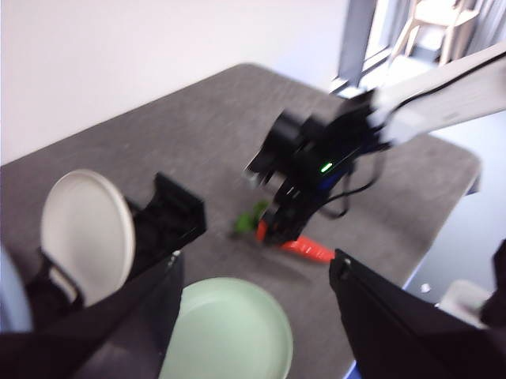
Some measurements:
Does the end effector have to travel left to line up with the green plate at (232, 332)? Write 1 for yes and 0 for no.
1
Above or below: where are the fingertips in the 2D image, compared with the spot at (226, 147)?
Below.
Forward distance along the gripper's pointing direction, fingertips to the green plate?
Roughly 30.3 cm.
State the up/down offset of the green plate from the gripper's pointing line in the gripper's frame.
Down by 30.5 cm.
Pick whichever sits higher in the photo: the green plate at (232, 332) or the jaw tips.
The jaw tips.
